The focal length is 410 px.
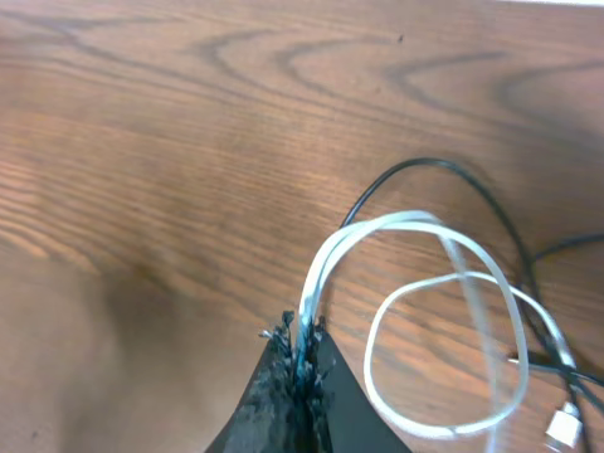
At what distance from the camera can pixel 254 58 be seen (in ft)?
1.332

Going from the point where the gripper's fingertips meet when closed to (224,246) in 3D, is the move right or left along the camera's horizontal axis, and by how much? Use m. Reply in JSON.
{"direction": "left", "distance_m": 0.063}

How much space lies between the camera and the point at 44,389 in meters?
0.327

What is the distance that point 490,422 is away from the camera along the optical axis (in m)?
0.269

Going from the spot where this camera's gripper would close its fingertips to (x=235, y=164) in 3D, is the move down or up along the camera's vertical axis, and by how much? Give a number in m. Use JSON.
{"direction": "up", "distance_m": 0.091}

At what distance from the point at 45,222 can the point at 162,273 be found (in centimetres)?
14.0

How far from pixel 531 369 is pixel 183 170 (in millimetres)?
319

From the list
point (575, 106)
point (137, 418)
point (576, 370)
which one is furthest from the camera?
point (575, 106)

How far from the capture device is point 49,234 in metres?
0.377

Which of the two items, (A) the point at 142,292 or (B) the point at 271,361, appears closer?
(B) the point at 271,361

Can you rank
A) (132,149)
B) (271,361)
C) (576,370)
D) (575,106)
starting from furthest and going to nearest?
1. (132,149)
2. (575,106)
3. (576,370)
4. (271,361)

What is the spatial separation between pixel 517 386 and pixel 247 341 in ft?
0.625

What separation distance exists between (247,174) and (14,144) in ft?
0.880

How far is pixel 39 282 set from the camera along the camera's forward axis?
36.2 cm

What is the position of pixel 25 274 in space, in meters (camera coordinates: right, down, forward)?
(-0.255, 0.045, 0.366)

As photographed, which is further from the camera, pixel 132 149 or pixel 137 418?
pixel 132 149

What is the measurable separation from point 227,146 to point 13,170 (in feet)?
0.765

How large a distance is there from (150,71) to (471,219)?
348 mm

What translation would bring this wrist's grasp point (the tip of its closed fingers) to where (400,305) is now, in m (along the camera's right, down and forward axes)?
(0.076, 0.024, 0.209)

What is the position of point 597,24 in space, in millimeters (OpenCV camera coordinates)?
(254, -174, 355)

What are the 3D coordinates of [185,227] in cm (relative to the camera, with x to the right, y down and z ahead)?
(-10.2, 0.0, 35.6)

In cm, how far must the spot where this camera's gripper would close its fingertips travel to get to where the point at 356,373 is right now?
21.5

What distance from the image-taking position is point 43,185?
398mm

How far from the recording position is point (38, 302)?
0.355 metres

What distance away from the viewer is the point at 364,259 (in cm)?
32.0

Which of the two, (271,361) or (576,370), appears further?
(576,370)

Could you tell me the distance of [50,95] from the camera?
1.438ft
